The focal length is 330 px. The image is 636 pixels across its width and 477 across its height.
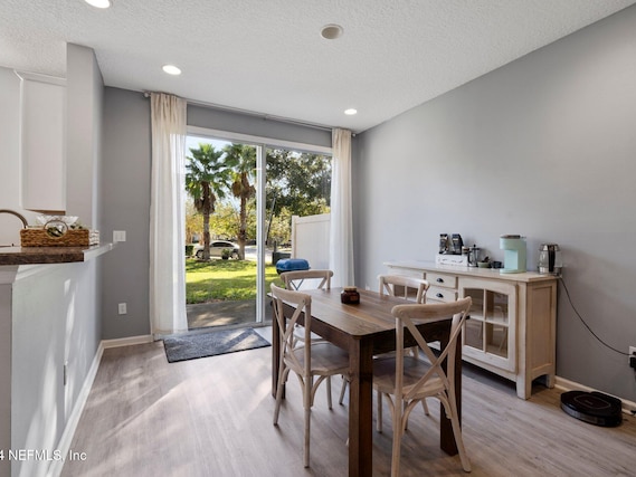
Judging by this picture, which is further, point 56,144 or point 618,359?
point 56,144

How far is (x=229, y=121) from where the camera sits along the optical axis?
4.06 metres

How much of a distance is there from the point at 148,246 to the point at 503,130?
3717mm

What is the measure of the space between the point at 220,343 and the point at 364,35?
3.19 meters

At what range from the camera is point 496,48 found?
2.70 m

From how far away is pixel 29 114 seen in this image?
2649mm

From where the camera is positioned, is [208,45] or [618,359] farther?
[208,45]

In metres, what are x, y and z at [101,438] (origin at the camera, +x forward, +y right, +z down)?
(1.95, -1.26, 1.17)

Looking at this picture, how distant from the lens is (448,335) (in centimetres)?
183

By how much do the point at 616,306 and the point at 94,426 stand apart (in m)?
3.50

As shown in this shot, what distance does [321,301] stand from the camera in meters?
2.24

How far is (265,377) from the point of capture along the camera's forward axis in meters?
2.77

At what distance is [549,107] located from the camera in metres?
2.64

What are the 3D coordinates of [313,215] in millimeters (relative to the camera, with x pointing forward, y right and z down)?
(4774, -63, -336)

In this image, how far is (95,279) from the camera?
298 cm

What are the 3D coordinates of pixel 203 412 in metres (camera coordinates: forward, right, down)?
(2.23, -0.76, 1.16)

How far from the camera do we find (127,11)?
2.28 m

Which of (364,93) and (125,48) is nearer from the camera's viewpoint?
(125,48)

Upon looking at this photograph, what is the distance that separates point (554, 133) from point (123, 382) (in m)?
3.95

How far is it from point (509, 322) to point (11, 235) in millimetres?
4502

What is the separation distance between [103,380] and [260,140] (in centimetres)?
301

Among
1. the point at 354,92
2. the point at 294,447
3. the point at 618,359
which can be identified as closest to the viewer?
the point at 294,447

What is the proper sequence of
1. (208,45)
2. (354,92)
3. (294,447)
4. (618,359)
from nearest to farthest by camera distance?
(294,447) < (618,359) < (208,45) < (354,92)
